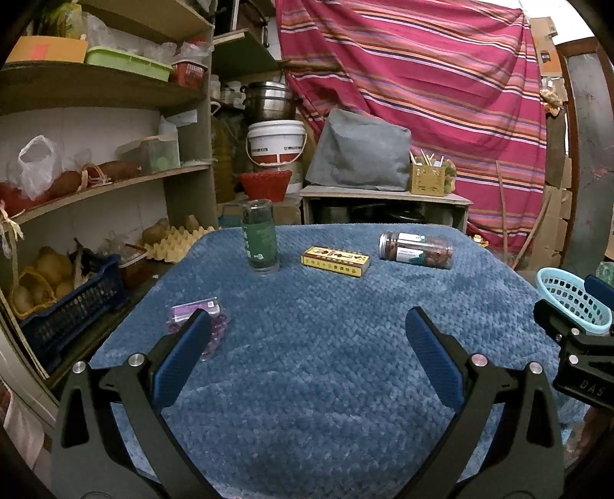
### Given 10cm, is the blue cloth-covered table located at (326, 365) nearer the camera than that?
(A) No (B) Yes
(A) No

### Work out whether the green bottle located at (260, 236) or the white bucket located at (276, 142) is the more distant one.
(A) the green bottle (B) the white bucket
(B) the white bucket

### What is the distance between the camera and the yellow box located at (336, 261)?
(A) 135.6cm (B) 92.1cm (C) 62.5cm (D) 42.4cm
(D) 42.4cm

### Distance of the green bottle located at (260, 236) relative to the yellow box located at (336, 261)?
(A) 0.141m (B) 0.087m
(A) 0.141m

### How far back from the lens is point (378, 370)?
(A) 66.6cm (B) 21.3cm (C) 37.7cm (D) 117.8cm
(B) 21.3cm

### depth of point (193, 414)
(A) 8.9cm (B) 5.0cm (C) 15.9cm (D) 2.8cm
(C) 15.9cm

